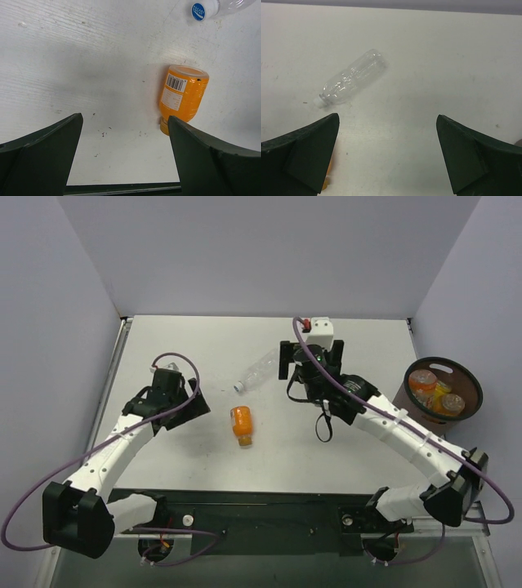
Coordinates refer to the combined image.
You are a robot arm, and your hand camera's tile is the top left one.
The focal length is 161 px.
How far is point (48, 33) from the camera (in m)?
0.202
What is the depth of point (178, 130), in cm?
12.1
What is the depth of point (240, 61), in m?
0.331
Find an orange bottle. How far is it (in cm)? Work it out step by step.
Pixel: (183, 96)
Endpoints: (160, 94), (198, 107)
Size in the image = √((198 − 160)² + (107 − 94)²) = 40 px
Physical size ≈ 6.2 cm
Depth = focal length × physical size ÷ size in the image = 161 × 6.2 ÷ 40 = 25.0 cm
